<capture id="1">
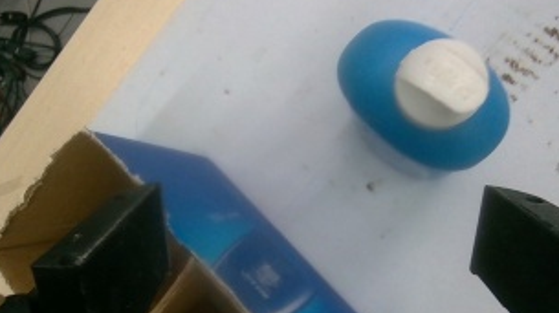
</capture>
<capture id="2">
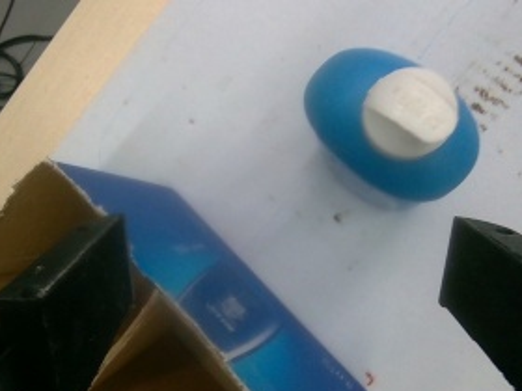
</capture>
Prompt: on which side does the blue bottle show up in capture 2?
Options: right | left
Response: right

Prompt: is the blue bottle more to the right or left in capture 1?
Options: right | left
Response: right

